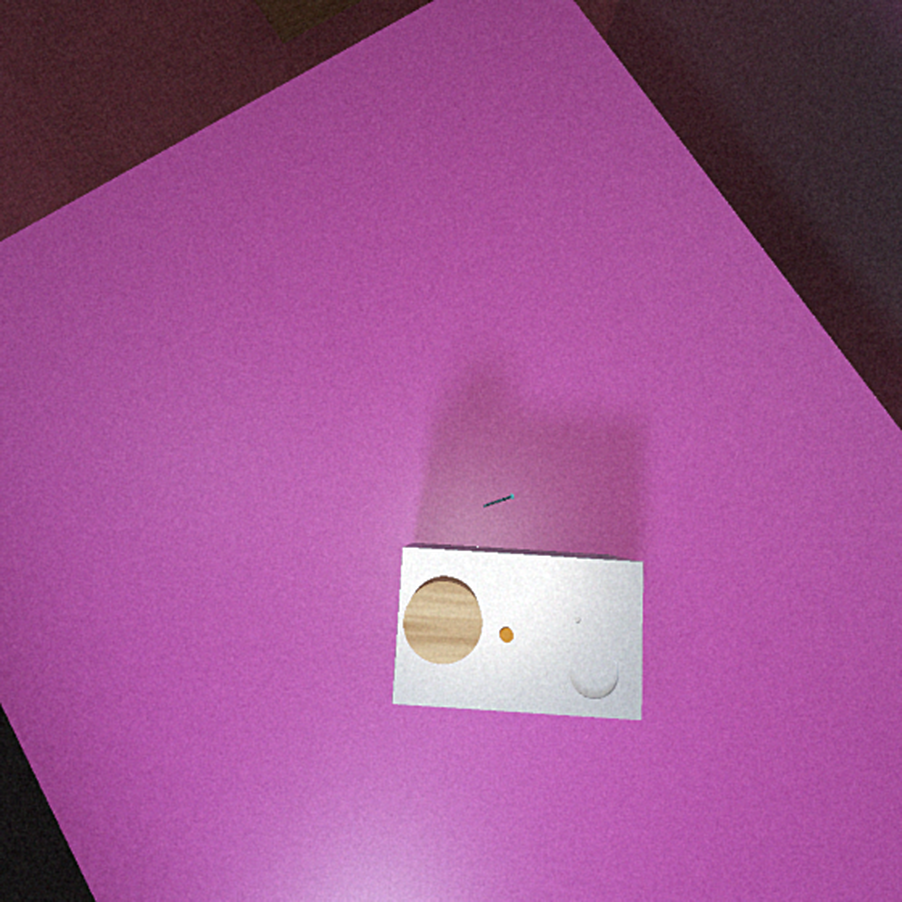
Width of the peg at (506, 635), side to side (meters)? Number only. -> 0.01
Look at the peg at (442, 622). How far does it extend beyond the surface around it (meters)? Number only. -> 0.04
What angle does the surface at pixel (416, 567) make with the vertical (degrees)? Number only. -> 90
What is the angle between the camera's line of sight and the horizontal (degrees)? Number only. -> 82
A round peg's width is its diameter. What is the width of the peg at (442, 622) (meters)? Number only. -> 0.05
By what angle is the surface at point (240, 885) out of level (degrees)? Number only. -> 0
